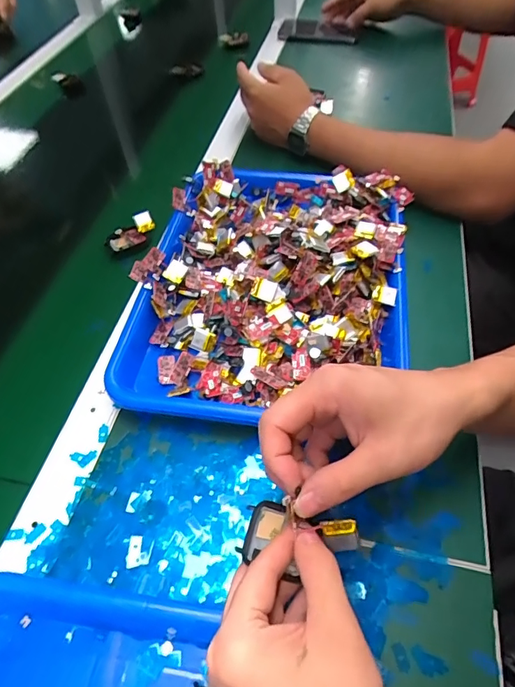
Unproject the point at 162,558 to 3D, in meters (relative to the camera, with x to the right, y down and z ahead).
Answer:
(-0.066, 0.151, 0.317)

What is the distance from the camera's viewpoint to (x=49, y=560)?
32.0 cm

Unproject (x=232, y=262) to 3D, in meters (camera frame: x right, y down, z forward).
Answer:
(-0.026, -0.083, 0.468)

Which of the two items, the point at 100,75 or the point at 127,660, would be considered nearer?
the point at 127,660

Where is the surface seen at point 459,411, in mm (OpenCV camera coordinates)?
(117, 40, 263)

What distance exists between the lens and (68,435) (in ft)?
1.257

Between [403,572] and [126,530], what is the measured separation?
0.649 feet

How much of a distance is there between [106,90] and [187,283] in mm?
935

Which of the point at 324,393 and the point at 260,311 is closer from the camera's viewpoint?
the point at 324,393

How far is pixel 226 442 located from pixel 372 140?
1.306 feet

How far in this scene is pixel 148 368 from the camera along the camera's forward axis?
1.333 feet

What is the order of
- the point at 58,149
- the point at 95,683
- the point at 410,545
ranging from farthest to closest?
the point at 58,149, the point at 410,545, the point at 95,683

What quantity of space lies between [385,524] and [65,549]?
232 mm

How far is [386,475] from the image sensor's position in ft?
0.812

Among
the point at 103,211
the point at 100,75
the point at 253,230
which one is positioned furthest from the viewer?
the point at 103,211

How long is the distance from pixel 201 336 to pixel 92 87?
99.7 centimetres

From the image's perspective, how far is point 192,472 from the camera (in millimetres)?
357

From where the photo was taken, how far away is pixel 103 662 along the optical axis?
0.284 m

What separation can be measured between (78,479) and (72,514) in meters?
0.026

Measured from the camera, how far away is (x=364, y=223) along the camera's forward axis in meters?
0.458

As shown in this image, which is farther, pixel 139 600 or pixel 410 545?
pixel 410 545

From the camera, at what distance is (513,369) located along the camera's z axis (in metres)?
0.302

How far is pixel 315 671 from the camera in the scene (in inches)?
7.70
